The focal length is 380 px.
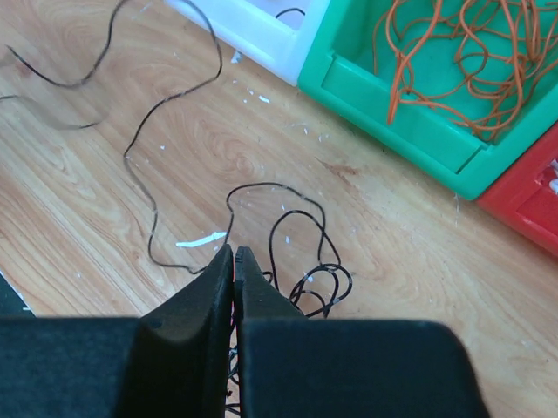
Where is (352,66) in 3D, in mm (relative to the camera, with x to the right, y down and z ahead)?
(41, -79, 211)

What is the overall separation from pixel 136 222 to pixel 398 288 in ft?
0.560

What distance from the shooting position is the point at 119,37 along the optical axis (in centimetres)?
28.5

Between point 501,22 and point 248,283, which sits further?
point 501,22

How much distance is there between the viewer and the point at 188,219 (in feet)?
0.799

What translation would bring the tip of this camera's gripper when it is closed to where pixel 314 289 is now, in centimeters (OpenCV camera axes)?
(3.8, 3.0, 7.9)

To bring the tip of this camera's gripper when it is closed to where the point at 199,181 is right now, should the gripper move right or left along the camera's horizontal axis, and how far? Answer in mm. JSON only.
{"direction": "left", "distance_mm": 37}

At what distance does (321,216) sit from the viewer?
0.238 metres

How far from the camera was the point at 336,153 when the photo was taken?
0.248 metres

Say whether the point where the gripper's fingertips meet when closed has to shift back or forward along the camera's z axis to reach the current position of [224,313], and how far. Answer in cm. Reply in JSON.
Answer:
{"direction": "back", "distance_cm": 6.7}

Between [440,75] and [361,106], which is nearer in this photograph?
[361,106]

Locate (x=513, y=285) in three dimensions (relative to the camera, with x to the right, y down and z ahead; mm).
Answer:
(132, 43, 220)

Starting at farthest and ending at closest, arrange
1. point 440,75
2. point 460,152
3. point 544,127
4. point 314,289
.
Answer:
point 440,75
point 314,289
point 460,152
point 544,127

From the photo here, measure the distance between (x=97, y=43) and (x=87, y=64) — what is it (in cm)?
2.0

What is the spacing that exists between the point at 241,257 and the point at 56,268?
0.179 meters

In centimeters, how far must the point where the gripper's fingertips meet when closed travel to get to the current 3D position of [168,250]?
10.6

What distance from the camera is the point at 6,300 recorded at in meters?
0.242

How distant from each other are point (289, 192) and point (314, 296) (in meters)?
0.067

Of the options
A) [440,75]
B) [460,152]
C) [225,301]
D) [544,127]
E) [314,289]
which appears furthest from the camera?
[440,75]

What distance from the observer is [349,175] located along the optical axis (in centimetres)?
24.3

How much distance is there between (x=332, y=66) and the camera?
0.214 meters

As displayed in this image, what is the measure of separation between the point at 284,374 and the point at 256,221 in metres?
0.210

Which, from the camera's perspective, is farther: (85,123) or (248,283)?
(85,123)

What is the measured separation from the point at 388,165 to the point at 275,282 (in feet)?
0.339

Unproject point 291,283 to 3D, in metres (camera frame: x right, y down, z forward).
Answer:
(0.007, 0.045, 0.229)

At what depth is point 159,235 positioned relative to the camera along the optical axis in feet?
0.794

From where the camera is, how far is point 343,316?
0.222 m
